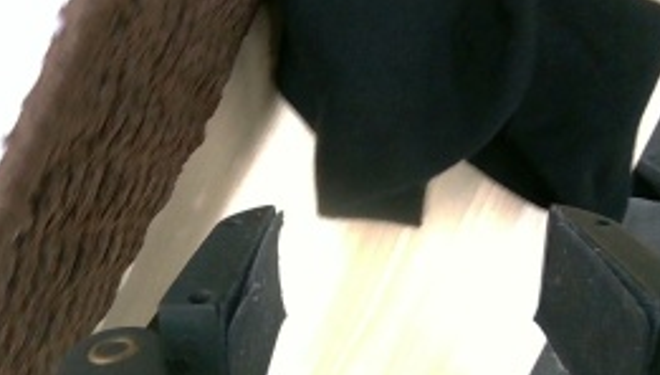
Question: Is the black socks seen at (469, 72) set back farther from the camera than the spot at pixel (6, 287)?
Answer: Yes.

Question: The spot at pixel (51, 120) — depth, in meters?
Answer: 0.121m.

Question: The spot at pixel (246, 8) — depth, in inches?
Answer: 8.5in.

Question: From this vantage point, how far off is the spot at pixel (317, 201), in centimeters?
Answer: 24.2cm.

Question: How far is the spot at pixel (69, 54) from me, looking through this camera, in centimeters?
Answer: 11.8cm.

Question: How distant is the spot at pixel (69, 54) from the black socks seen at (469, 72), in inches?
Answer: 6.0in.

